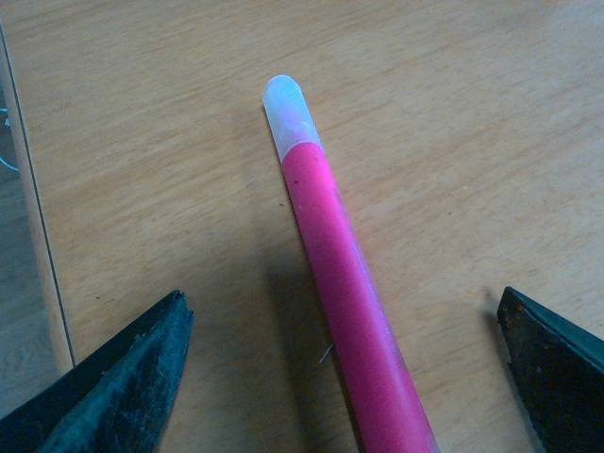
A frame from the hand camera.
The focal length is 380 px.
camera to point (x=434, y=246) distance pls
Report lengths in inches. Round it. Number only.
5
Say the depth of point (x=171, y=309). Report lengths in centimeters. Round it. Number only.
9
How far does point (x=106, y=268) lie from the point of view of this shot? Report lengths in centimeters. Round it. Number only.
11
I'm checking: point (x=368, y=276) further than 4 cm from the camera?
yep
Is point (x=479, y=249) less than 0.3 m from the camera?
yep
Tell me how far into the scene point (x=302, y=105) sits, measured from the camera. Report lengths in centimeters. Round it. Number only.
13
